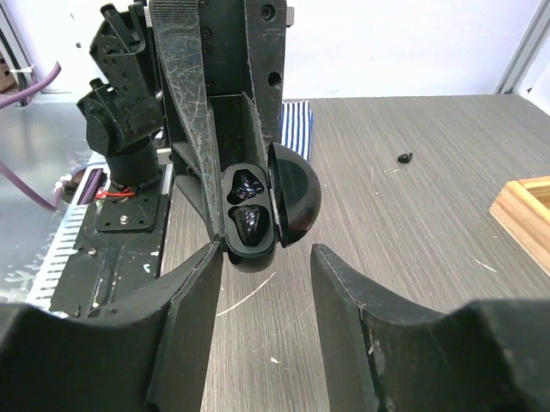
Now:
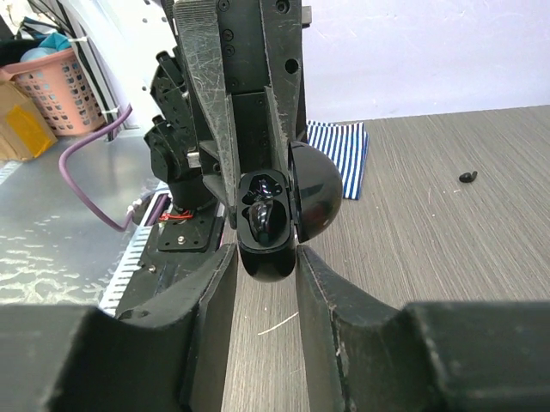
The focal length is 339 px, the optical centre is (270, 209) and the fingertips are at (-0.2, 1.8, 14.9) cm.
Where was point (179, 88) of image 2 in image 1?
[132, 54]
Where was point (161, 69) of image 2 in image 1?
[108, 25]
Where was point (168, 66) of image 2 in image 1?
[116, 22]
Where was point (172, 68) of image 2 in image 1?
[120, 25]
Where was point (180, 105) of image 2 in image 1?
[133, 72]
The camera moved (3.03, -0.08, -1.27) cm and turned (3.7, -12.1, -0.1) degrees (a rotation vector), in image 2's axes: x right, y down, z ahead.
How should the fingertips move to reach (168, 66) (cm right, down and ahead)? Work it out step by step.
Match in image 1: (116, 22)
Lens distortion: small
Without the rotation = (116, 22) rotated by (-3.7, 12.1, 0.1) degrees = (199, 61)
Shift in x = 199 - 168 = 31 px
Pixels from centre = 199 - 270 = -71 px
Depth = (focal length × move right - pixels from centre × move ahead) / shift = (339 × 3.03 - (-71) × (-1.27)) / 31 = (1027.17 - 90.17) / 31 = 937 / 31 = 30.2 cm
Right of the camera ≈ -9.2 cm
Down from the camera ≈ -13.0 cm
Offset = (right, down, depth) - fingertips = (-9.2, -13.0, 30.2) - (-0.2, 1.8, 14.9) = (-9.0, -14.8, 15.3) cm
Would the fingertips close on that exact spot? no
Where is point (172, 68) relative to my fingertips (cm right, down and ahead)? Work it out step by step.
Match in image 1: (120, 25)
Lens distortion: small
Without the rotation = (120, 25) rotated by (-3.7, 12.1, 0.1) degrees = (203, 63)
Shift in x = 203 - 172 = 31 px
Pixels from centre = 203 - 270 = -67 px
Depth = (focal length × move right - pixels from centre × move ahead) / shift = (339 × 3.03 - (-67) × (-1.27)) / 31 = (1027.17 - 85.09) / 31 = 942.08 / 31 = 30.4 cm
Right of the camera ≈ -8.9 cm
Down from the camera ≈ -12.9 cm
Offset = (right, down, depth) - fingertips = (-8.9, -12.9, 30.4) - (-0.2, 1.8, 14.9) = (-8.7, -14.7, 15.5) cm
Would the fingertips close on that exact spot? no
